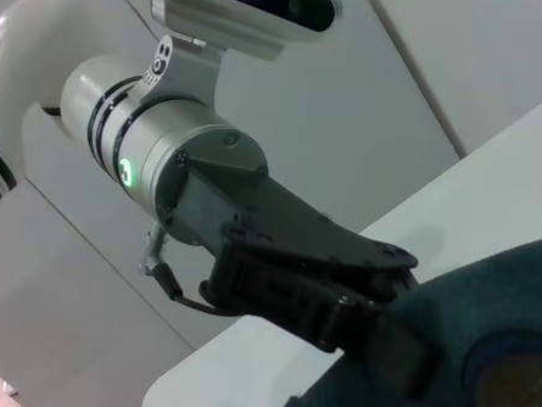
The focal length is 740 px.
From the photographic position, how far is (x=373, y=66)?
1313mm

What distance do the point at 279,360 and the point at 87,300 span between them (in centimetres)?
90.2

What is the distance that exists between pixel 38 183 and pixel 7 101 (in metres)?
0.939

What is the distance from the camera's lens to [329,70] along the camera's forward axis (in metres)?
1.308

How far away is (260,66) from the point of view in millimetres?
1291

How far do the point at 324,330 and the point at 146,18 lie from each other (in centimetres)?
106.0

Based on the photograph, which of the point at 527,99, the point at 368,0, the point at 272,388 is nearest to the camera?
the point at 272,388

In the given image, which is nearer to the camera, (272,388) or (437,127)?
(272,388)

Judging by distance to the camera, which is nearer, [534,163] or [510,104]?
[534,163]

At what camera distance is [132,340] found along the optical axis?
5.108 ft

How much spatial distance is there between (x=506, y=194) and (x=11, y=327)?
115.9 centimetres

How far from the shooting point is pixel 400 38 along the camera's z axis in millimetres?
1237

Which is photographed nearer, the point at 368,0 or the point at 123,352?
the point at 368,0

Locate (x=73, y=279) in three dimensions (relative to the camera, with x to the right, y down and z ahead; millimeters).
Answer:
(-385, 150, 1467)

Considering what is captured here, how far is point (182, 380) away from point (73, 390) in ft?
3.152

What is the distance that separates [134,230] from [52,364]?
1.250ft

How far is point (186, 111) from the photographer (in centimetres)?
38.4

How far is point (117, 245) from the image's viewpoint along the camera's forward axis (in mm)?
1436

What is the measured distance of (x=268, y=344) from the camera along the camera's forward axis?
2.315ft

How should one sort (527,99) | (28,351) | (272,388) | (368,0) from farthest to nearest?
(28,351) > (368,0) > (527,99) > (272,388)

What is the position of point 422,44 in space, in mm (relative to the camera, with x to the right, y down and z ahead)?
(235, -247, 1147)

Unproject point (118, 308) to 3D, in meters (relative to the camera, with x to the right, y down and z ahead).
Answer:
(-0.308, 0.214, 1.512)

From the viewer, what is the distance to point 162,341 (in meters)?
1.564
